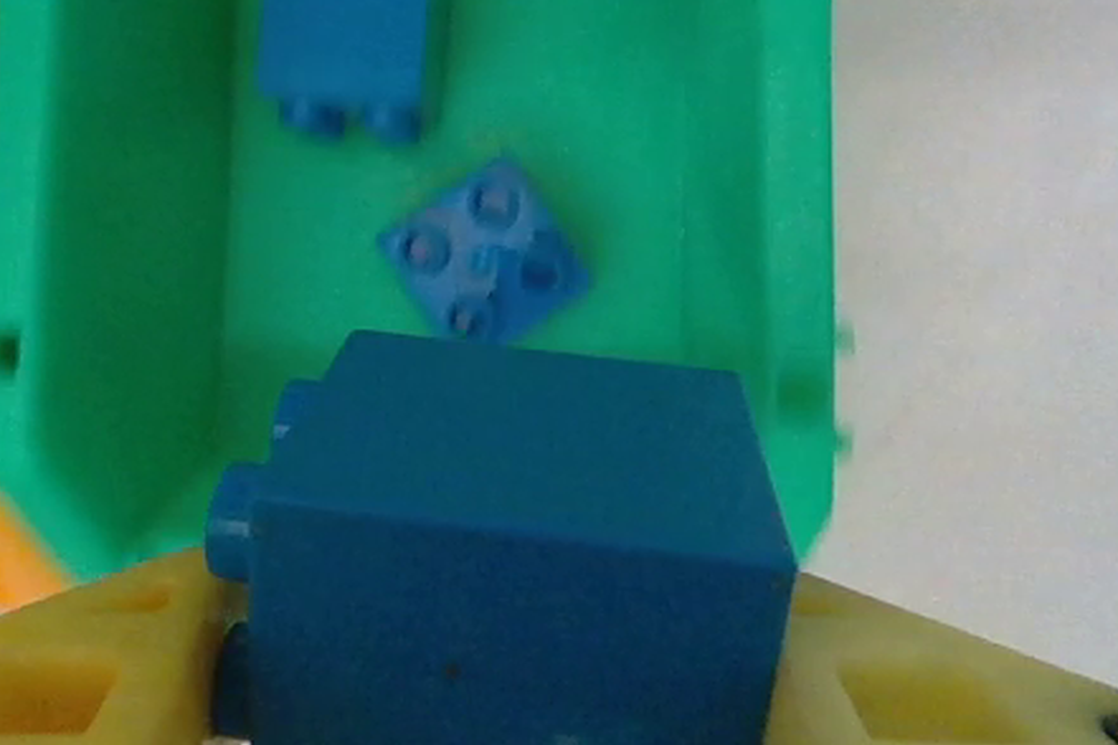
<question>The blue lego at pixel 513,558 doesn't move. Which direction in the frame, up or down, does the chunky square blue plastic brick at pixel 485,262 have to travel to reach it?</question>
<answer>Down</answer>
<question>If the fingers spread to 50 mm, is the chunky square blue plastic brick at pixel 485,262 narrow enough for them?</question>
<answer>Yes</answer>
<question>Is the chunky square blue plastic brick at pixel 485,262 farther from the camera or closer to it than the blue lego at pixel 513,558?</question>
<answer>Farther</answer>
